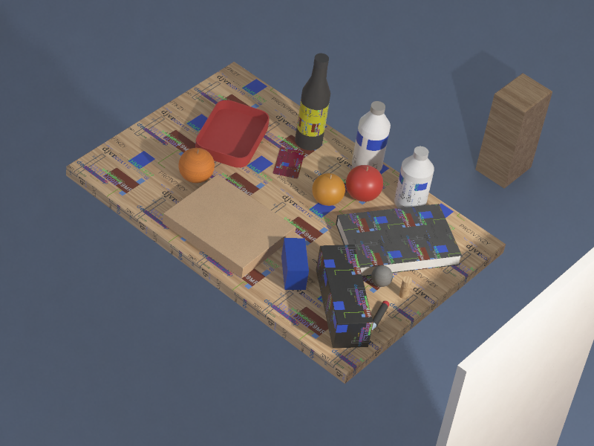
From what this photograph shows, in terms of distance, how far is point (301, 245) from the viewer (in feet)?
11.38

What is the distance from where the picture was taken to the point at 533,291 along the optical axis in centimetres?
483.8

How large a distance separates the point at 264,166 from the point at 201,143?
145mm

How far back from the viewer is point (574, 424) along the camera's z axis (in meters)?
4.52

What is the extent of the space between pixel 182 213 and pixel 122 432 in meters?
0.99

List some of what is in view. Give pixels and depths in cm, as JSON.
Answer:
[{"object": "tray", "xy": [233, 133], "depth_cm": 375.6}, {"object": "ball", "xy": [382, 276], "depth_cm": 346.0}]

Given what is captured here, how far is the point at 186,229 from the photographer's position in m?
3.50

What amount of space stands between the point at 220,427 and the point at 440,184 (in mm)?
1126

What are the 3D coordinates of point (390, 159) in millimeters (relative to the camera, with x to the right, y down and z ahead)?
(273, -186, 5152)

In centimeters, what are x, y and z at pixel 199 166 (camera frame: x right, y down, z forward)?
(-19.9, -11.6, 359.2)

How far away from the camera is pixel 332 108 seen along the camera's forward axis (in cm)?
528.4

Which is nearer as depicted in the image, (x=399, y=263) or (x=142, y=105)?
(x=399, y=263)

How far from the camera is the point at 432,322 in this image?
471.3cm

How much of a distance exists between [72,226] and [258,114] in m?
1.18

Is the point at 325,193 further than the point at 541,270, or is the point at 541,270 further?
the point at 541,270

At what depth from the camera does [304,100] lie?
3668 mm

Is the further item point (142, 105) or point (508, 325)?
point (142, 105)

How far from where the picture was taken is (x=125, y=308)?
4626mm
